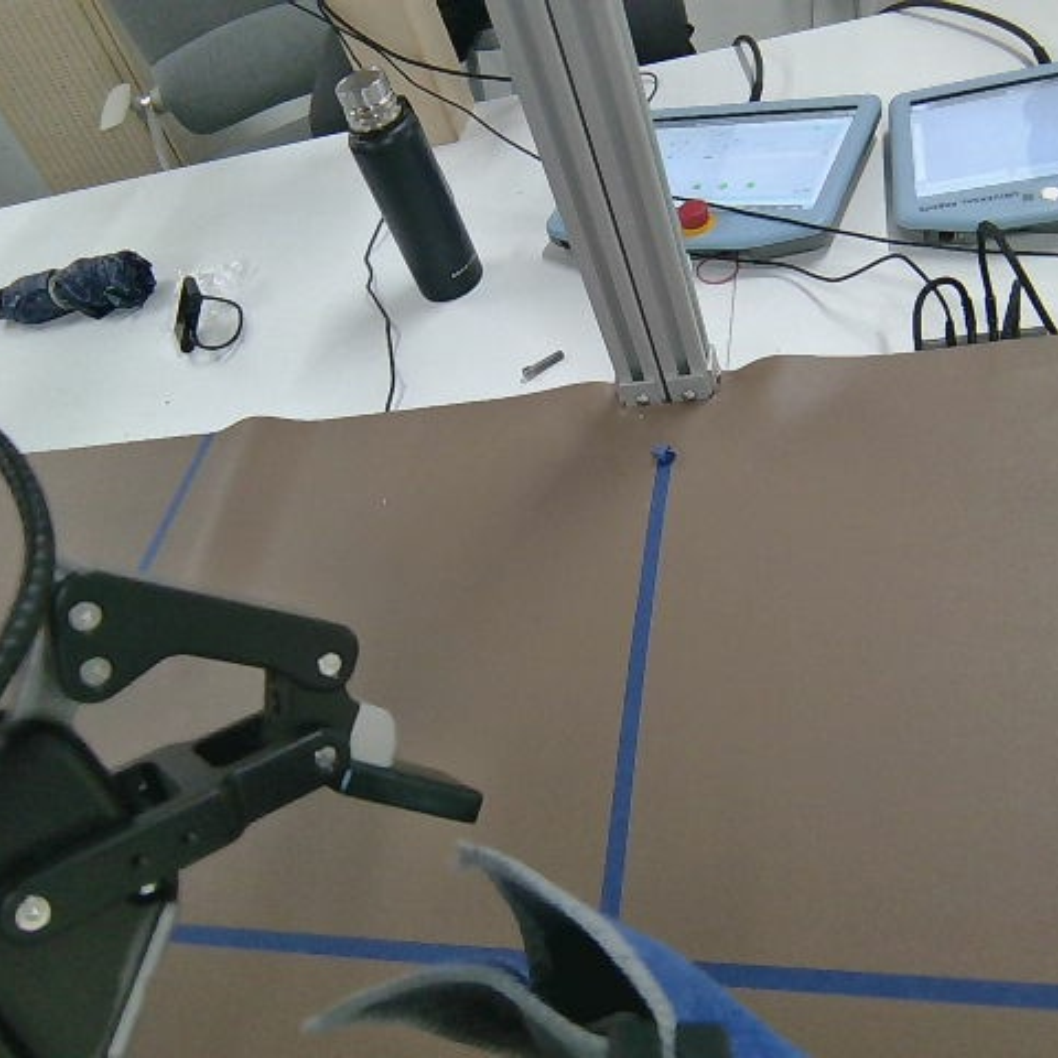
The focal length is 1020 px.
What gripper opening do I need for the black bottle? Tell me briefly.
Edge to edge, the black bottle spans 68 mm.
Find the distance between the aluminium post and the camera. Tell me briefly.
The scene depth at the aluminium post is 582 mm.
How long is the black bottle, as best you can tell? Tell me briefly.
The length of the black bottle is about 233 mm.
